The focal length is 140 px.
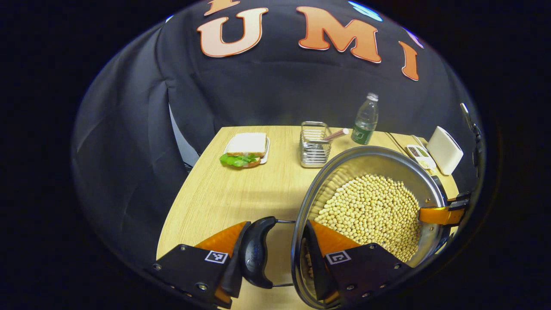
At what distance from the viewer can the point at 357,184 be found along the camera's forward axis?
0.594 feet

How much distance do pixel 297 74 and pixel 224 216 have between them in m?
0.511

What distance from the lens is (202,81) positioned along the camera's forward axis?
41.2 centimetres

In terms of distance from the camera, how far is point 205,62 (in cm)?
34.3

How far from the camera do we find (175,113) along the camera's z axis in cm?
47.2

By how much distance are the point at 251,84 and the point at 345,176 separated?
46.5 cm

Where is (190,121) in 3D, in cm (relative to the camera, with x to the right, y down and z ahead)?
(-37.9, -18.3, 51.8)

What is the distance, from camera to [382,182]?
17.7cm

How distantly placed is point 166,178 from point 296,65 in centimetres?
67.8

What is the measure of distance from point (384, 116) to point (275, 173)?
1.843ft

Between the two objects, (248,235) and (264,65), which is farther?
(264,65)

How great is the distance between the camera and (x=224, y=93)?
465mm

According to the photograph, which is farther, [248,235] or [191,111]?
[191,111]

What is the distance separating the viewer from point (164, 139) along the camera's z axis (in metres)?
0.392

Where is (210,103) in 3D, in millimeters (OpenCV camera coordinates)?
(-273, -257, 498)

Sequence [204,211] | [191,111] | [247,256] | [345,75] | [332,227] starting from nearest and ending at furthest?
[247,256], [332,227], [204,211], [345,75], [191,111]

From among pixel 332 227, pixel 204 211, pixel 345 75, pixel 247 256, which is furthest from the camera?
pixel 345 75

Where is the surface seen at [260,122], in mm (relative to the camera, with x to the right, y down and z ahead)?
(-59, -169, 561)

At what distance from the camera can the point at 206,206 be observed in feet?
0.718

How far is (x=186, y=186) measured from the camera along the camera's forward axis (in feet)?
0.849

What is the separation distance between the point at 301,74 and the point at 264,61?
0.460 feet

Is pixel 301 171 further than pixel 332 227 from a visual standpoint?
Yes

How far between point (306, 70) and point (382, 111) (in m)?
0.369
